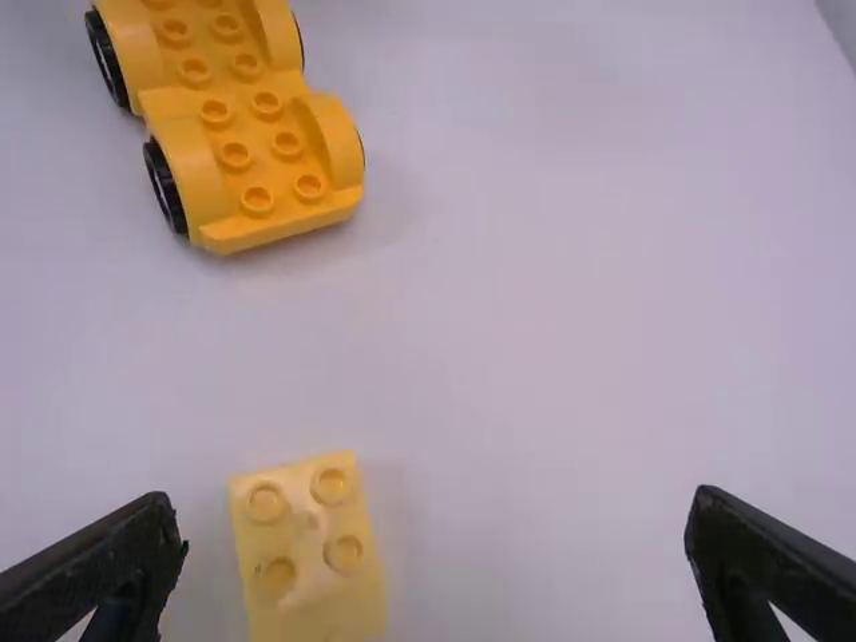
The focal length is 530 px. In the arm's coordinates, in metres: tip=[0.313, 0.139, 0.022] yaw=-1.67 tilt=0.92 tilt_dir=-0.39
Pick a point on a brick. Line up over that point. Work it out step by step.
Brick: at (314, 599)
Where the gripper would land: (376, 530)
Gap right in the image ≈ -0.015 m
Gap up in the image ≈ -0.016 m
Image right, in the arm's axes = (cos(yaw), sin(yaw)) = (cos(-1.67), sin(-1.67)) = (-0.099, -0.995)
Image up, in the arm's axes = (-sin(yaw), cos(yaw)) = (0.995, -0.099)
Move = gap right · image right + gap up · image up = -0.015 · (-0.099, -0.995) + (-0.016) · (0.995, -0.099) = (-0.014, 0.017) m
Target = tip + move = (0.313, 0.139) + (-0.014, 0.017) = (0.299, 0.156) m
Length of the move = √((-0.014)² + 0.017²) = 0.022 m
Already lined up (within 0.02 m)? 0.022 ≥ 0.02, so no
